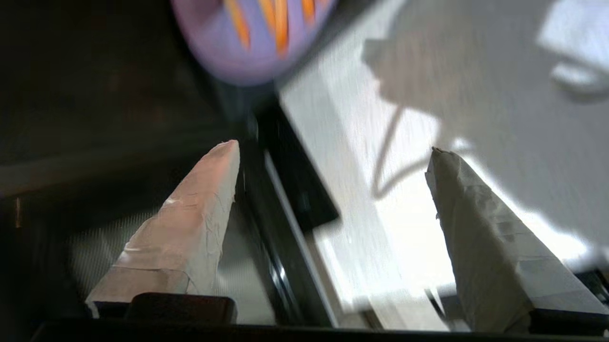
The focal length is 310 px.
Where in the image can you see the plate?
(213,52)

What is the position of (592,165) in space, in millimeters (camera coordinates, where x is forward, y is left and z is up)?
(197, -189, 5)

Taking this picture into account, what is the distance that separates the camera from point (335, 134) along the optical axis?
307 mm

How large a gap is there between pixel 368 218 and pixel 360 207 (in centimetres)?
1.3

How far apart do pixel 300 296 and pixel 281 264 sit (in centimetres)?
5.0

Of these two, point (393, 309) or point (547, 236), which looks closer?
point (547, 236)

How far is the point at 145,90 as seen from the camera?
0.35 metres

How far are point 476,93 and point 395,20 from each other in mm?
88

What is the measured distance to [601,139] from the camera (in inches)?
7.53

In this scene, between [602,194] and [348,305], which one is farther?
[348,305]

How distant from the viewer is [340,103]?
294 mm

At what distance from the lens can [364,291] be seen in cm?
34.0

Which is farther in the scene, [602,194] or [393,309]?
[393,309]

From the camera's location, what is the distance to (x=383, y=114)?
10.71 inches

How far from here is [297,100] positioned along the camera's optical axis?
0.32 m

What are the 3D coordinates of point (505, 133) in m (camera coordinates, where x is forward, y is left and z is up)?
(0.221, -0.147, 0.029)

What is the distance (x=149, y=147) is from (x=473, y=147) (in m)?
0.32

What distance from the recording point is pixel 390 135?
273 mm
